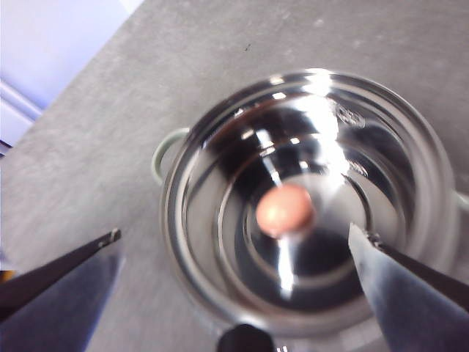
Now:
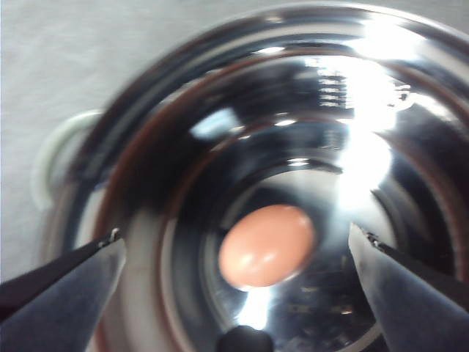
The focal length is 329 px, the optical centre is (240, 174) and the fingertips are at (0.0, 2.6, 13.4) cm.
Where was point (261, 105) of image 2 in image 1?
[280, 129]
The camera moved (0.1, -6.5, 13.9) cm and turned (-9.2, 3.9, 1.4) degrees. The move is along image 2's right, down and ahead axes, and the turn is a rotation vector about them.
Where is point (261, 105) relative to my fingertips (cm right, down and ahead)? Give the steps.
Same point in image 1: (280, 129)
Lens distortion: small
Corrected for the turn = (280, 129) rotated by (9.2, -3.9, -1.4) degrees = (257, 73)
Shift in y = 73 - 105 = -32 px
Pixels from centre = 73 - 174 = -101 px
Depth = (focal length · move down - pixels from centre · move ahead) / shift = (329 · (-6.5) - (-101) · 13.9) / (-32) = (-2138.5 - (-1403.9)) / (-32) = -734.6 / (-32) = 23.0 cm
Right of the camera = (x - centre x) · depth / focal length = (261 - 240) · 23.0 / 329 = 1.5 cm
Down from the camera = (y - centre y) · depth / focal length = (105 - 174) · 23.0 / 329 = -4.8 cm
From the fingertips = (right, down, depth) - fingertips = (1.5, -4.8, 23.0) - (0.0, 2.6, 13.4) = (1.5, -7.4, 9.6) cm
Between the fingers? no
